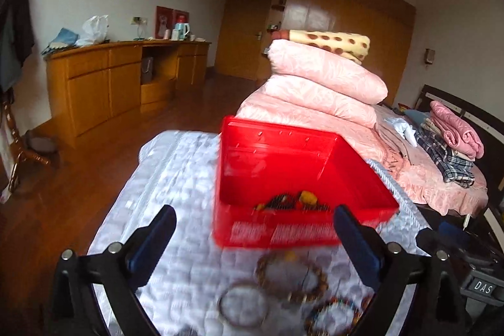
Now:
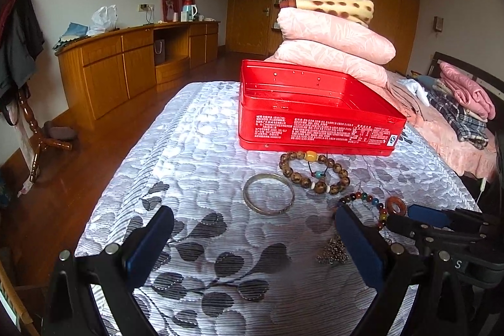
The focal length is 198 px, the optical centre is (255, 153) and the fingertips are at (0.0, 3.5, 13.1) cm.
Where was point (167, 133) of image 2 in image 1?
[136, 216]
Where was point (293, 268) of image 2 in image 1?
out of view
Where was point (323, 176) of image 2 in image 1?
[301, 285]
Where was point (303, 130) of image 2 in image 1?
[285, 235]
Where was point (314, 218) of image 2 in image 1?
[287, 330]
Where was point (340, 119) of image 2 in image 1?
[327, 221]
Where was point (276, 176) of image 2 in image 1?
[251, 285]
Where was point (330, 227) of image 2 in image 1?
out of view
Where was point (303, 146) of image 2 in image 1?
[283, 246]
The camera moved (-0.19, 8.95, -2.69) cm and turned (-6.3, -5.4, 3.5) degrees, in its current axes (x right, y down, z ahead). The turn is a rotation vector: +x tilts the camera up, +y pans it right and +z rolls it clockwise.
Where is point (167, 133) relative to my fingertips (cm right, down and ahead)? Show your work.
Same point in image 1: (136, 216)
Lens distortion: too large to triangulate
Depth by eye: about 25.6 cm
Right of the camera: about -12.2 cm
Down from the camera: about -2.9 cm
Offset = (right, down, depth) - fingertips = (-12.2, -2.9, 25.6) - (0.0, 3.5, 13.1) = (-12.2, -6.4, 12.5) cm
Between the fingers? no
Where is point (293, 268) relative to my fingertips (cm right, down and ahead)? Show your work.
Same point in image 1: out of view, so can't triangulate
Depth by eye: about 12.9 cm
Right of the camera: about 2.8 cm
Down from the camera: about 8.6 cm
Offset = (right, down, depth) - fingertips = (2.8, 8.6, 12.9) - (0.0, 3.5, 13.1) = (2.8, 5.1, -0.2) cm
Between the fingers? no
